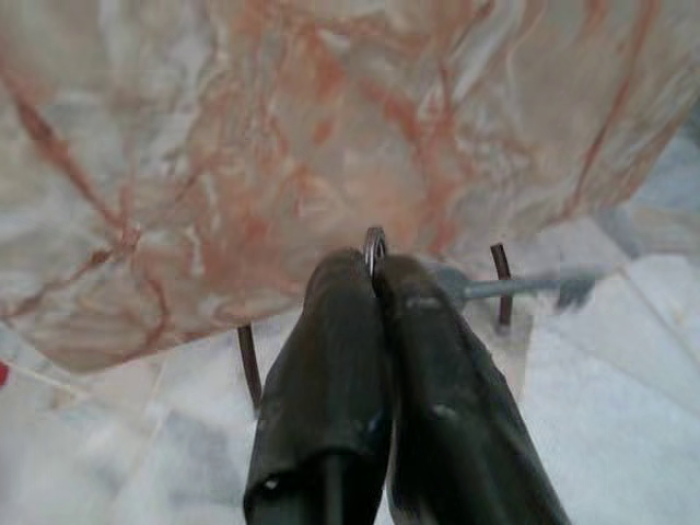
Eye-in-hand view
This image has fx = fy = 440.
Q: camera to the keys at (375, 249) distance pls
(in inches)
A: About 3.8in.
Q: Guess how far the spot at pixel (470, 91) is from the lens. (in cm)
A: Looks like 45.2cm.
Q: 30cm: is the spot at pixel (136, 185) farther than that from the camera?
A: yes
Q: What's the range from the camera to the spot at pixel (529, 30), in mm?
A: About 426mm from the camera.
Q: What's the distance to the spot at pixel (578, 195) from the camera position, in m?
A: Looks like 0.675m.
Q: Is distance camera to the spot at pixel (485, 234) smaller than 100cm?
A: yes
